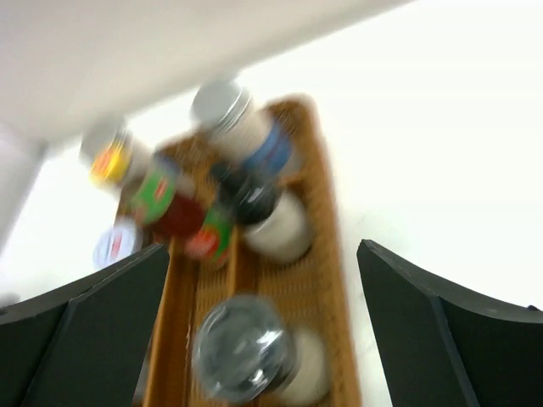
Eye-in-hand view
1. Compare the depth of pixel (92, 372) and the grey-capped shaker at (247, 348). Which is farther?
grey-capped shaker at (247, 348)
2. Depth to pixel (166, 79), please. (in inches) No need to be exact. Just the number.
26
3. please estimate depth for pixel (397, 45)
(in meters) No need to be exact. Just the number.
0.47
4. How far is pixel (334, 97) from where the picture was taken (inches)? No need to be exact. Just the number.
19
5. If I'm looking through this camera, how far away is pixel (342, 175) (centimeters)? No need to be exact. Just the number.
40
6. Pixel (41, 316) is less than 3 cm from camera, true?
no
